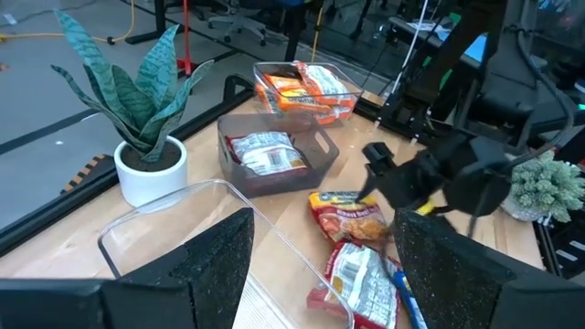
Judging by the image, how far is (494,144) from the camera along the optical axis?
0.332 meters

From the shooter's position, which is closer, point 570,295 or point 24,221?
point 570,295

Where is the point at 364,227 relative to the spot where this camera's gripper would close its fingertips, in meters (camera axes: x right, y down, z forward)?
(0.102, 0.078, 0.370)

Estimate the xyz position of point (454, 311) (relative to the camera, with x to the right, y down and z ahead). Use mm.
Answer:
(39, 35, 71)

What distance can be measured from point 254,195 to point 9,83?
2.239 meters

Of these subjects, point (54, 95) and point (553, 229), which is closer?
point (553, 229)

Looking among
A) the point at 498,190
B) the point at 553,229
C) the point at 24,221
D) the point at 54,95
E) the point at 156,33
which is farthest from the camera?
the point at 156,33

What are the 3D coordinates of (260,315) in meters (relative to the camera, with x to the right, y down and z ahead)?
(-0.043, 0.186, 0.370)

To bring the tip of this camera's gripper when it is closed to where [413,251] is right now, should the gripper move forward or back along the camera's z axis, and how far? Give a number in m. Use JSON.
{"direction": "back", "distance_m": 0.019}

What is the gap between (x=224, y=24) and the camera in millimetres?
3330

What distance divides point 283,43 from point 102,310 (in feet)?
12.113

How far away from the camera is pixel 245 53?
303.0 centimetres

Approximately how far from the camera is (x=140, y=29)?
2801 mm

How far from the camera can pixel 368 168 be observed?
1.538 ft

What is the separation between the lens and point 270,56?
10.358 ft

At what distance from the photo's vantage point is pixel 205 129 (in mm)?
615

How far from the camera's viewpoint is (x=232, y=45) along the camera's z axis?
310.5cm

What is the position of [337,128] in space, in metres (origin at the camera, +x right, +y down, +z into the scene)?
(0.107, -0.098, 0.746)

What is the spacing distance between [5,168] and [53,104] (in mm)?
567

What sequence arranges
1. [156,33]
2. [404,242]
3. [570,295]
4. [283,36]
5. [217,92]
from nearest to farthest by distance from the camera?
[570,295] < [404,242] < [217,92] < [156,33] < [283,36]

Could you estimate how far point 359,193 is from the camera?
1.628 ft

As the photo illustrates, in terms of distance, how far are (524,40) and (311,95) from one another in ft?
1.241

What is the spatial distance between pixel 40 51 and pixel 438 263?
297.1 cm

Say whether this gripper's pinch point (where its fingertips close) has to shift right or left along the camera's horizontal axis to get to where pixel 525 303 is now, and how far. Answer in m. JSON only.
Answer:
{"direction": "right", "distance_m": 0.031}

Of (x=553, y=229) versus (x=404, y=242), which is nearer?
(x=404, y=242)

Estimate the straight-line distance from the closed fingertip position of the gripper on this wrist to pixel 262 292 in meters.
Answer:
0.324

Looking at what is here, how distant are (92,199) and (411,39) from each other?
1187 mm
